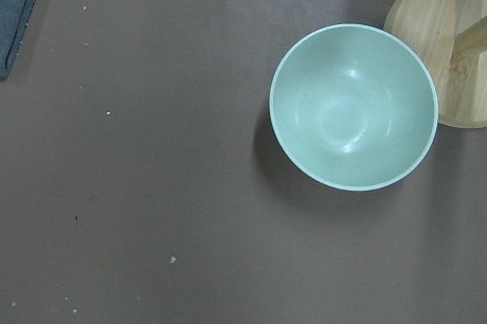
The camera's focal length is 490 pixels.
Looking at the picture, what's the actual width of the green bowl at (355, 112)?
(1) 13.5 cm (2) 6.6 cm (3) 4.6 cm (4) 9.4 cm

1

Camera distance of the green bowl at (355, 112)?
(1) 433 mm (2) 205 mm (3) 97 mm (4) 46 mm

1

